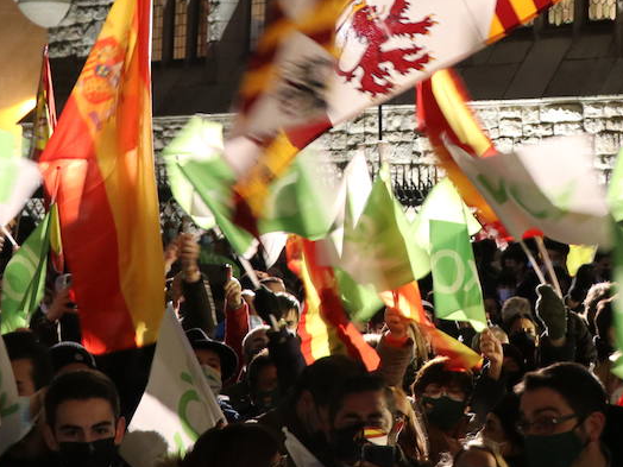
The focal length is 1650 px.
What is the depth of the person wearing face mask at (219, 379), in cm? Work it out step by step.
Edge pixels: (200, 329), (240, 419)
Actual size: about 40.4 cm
Apparent size = sqrt((240 - 200)^2 + (419 - 329)^2) = 98 px
Depth = focal length * actual size / apparent size = 1650 * 40.4 / 98 = 680.2 cm
